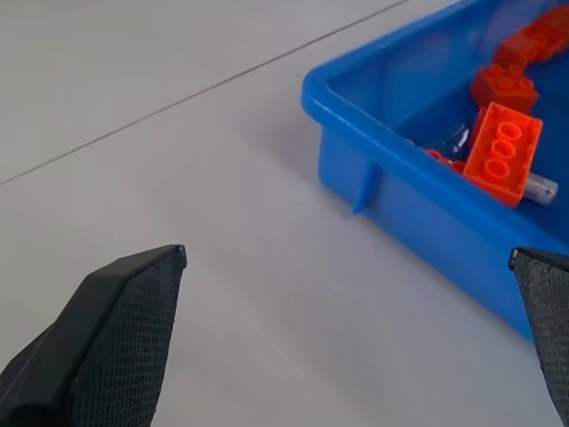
1. which one closer to camera, pixel (401, 291) or pixel (141, 414)?
Pixel (141, 414).
2. From the camera, how far is pixel (509, 35)? Round it.
34 cm.
3. What's the distance to pixel (337, 407) from the camera position? Round it.
18 cm.
4. I'd like the distance from the camera to pixel (156, 108). Round it.
28 cm.
5. distance from camera to pixel (49, 159)? Round it.
25 cm.
6. Work out how far pixel (390, 12) is from the camera's viewpoint. Round it.
39 cm.
7. I'd like to know the distance between pixel (390, 12) and pixel (509, 35). Round it.
10 cm.
